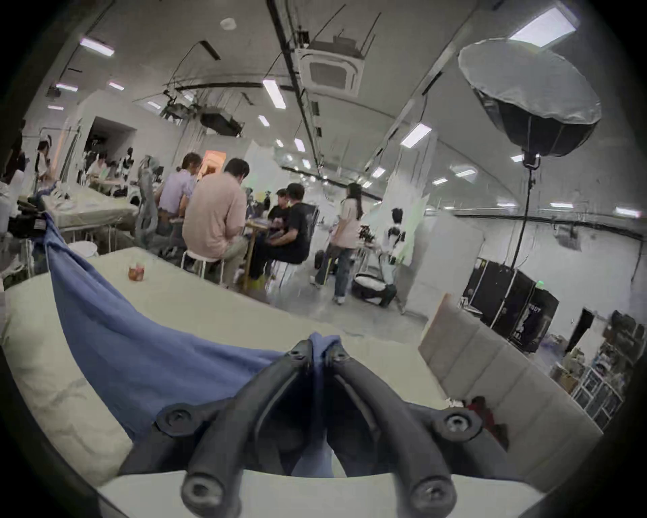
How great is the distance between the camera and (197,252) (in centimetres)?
125.3

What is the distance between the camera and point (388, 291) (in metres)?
2.698

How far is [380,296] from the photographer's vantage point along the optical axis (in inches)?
107.71

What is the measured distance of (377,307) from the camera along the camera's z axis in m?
2.536

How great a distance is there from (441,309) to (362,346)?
522 millimetres

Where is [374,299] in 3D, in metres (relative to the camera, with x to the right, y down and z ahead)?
(0.765, 0.601, 2.768)

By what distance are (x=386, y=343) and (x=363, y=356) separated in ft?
0.726

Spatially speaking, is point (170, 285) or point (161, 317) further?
point (170, 285)

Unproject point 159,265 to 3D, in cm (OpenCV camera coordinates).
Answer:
(-91.6, 3.6, 81.3)

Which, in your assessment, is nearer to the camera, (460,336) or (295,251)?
(460,336)

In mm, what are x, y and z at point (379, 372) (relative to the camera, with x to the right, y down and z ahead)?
(234, 471, 693)

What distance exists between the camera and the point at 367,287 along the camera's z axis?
9.080 feet

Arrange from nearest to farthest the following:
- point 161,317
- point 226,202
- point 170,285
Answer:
point 161,317 → point 170,285 → point 226,202

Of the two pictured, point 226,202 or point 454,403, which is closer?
point 454,403

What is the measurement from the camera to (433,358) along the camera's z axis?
827mm

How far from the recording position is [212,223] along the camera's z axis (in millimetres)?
1217

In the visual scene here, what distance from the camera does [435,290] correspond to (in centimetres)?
263.3

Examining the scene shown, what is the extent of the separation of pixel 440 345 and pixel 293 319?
0.778m

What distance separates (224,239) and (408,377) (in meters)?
1.456

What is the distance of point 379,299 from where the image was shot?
2766 mm

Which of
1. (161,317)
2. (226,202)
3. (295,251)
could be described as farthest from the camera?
(295,251)

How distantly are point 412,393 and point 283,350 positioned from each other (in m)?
0.555

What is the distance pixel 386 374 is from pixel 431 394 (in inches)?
9.14
